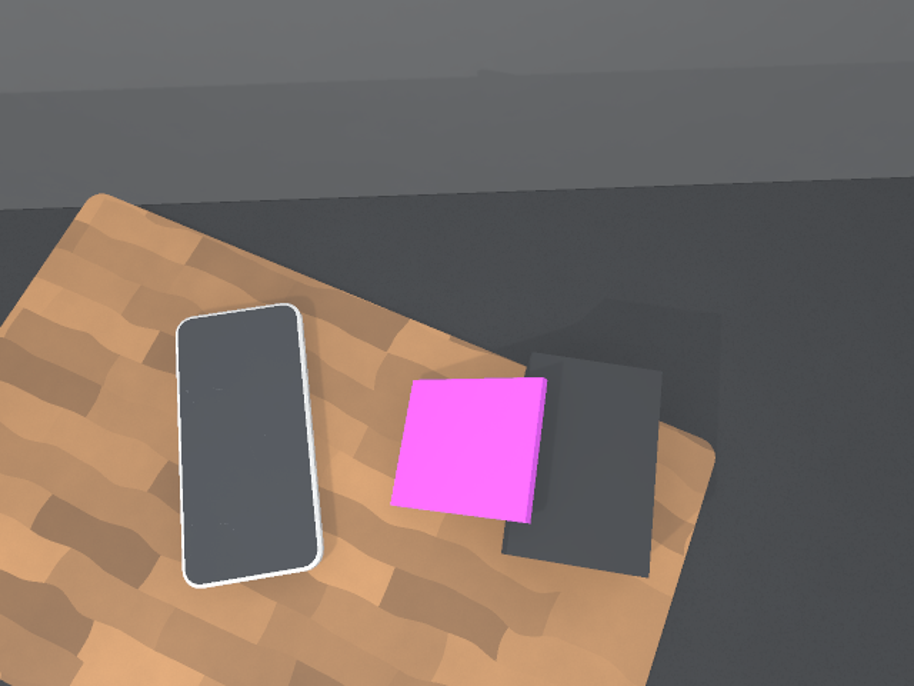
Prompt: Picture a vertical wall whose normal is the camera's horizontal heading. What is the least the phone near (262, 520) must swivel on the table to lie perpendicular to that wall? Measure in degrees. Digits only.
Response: 8

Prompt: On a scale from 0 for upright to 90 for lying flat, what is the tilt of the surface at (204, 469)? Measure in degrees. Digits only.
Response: 90

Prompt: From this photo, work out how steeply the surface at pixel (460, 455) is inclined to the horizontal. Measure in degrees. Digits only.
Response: 35

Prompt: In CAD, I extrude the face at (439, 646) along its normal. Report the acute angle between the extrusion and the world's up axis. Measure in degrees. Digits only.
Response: 0

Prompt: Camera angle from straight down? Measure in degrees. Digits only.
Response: 18

